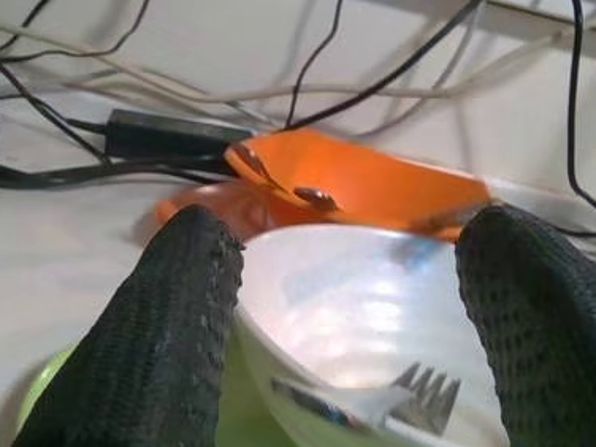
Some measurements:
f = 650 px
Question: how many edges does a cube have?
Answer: a cube has 12 edges.

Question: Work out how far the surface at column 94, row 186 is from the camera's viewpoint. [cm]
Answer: approximately 47.6 cm

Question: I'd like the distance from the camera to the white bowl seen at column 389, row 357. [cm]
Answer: approximately 28.7 cm

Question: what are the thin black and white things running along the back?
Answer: they're cables or cords.

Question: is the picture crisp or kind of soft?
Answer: it's fairly soft and a bit blurry, with not much fine detail.

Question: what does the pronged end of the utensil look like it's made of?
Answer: shiny metal

